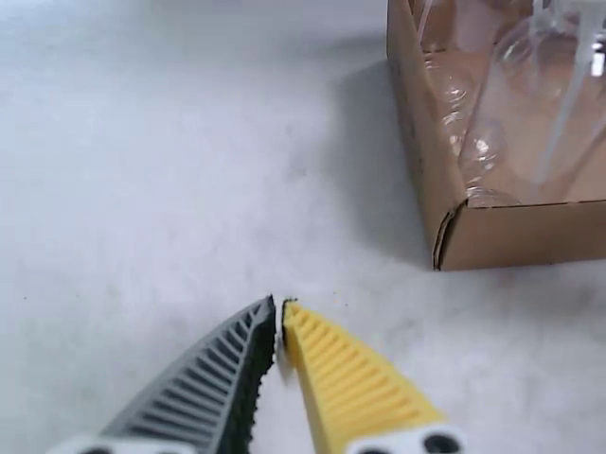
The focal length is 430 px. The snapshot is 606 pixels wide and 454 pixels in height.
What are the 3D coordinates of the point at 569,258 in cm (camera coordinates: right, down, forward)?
(11.9, 1.4, 19.3)

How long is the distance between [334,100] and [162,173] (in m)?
0.115

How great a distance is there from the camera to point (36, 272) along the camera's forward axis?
0.740ft

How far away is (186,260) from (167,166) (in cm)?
6.9

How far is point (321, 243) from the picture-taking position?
216 millimetres

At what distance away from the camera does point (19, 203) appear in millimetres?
254

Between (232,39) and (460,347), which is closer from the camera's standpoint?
(460,347)

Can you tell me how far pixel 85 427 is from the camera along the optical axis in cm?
18.0

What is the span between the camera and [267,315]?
0.414 feet

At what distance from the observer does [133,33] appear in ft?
1.116

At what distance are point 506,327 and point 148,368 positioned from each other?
0.514ft

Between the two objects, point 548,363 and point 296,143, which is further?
point 296,143

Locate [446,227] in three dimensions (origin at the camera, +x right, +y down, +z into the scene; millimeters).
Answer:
(59, 0, 178)

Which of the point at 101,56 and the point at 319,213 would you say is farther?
the point at 101,56

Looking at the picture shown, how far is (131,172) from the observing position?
25.8 cm

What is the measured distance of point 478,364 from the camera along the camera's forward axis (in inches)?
6.91

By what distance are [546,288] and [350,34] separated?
0.214 metres

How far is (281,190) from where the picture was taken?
9.34 inches

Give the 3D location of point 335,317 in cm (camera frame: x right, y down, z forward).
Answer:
(1.4, 4.1, 19.5)

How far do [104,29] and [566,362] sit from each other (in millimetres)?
386

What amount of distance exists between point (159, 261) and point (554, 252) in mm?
188
